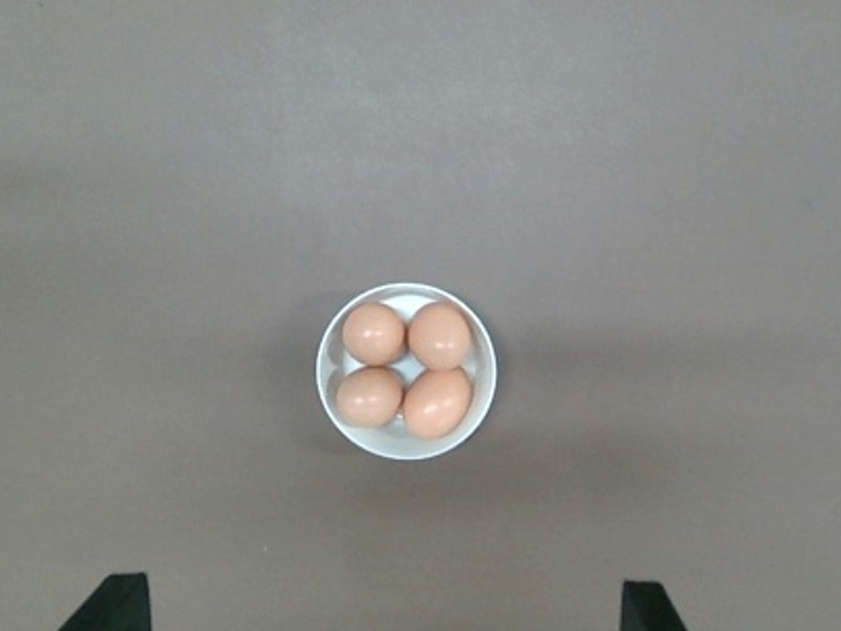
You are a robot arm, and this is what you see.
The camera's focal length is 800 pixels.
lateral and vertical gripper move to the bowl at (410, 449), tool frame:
Left: 1.0 centimeters, then down: 8.1 centimeters.
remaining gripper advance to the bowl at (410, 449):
37.0 centimeters.
